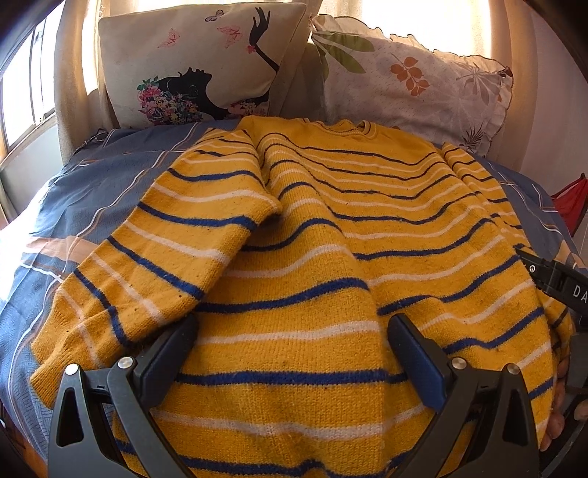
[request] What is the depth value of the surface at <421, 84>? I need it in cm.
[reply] 28.9 cm
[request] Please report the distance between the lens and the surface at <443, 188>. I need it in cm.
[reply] 17.8 cm
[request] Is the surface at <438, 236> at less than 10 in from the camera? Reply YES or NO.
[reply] YES
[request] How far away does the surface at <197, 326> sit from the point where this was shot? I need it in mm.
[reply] 97 mm
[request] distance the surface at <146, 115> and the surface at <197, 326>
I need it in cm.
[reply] 43.2 cm
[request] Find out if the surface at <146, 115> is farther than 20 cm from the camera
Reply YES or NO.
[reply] YES
